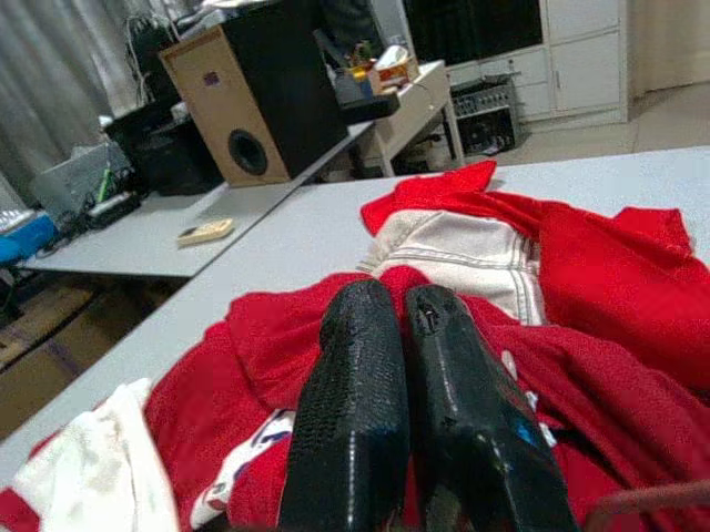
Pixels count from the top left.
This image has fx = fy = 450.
In terms of depth, which comes first from the camera: the surface at (479, 252) or the surface at (296, 354)? Answer in a sentence.
The closer one is the surface at (296, 354).
In terms of depth, which comes first from the camera: the surface at (683, 431) or the surface at (229, 104)? Answer in a sentence.
The closer one is the surface at (683, 431).
In terms of depth, which comes first from the camera: the surface at (215, 368) or the surface at (196, 249)? Answer in a sentence.
The closer one is the surface at (215, 368).
Say the depth of the surface at (479, 280). (in millimetres) Tell me briefly.
Roughly 366 mm from the viewpoint.
If you measured straight from the surface at (229, 104) to the surface at (215, 368) with a ruler, what would you get? (in millimetres) Answer in a sentence.
It's about 688 mm.
how far is the surface at (683, 431) from the surface at (479, 252) in real life
(in millimetres) Answer in a sentence.
They're about 196 mm apart.
